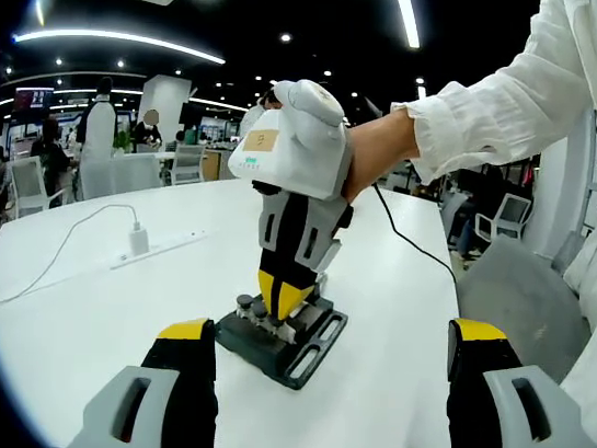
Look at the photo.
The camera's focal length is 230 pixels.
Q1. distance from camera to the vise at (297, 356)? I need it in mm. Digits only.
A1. 237

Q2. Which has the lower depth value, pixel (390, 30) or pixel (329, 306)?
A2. pixel (329, 306)

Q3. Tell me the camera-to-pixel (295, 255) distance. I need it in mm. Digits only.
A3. 201

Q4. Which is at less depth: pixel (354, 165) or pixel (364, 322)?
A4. pixel (354, 165)

